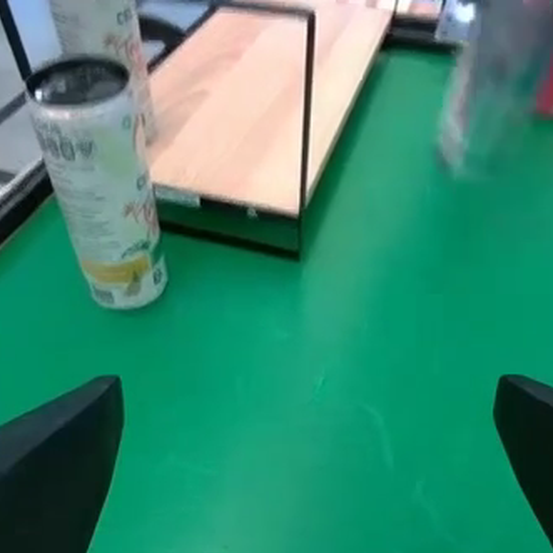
<question>Suppose the planner mirrors the frame horizontally. Which side, right or left, holds the silver can seen at (79, 89)?
A: right B: left</question>
<answer>A: right</answer>
<question>Suppose the image is cut in two down the middle and only the right piece is saved. Is the silver can seen at (79, 89) in the saved piece?
A: yes B: no</question>
<answer>B: no</answer>
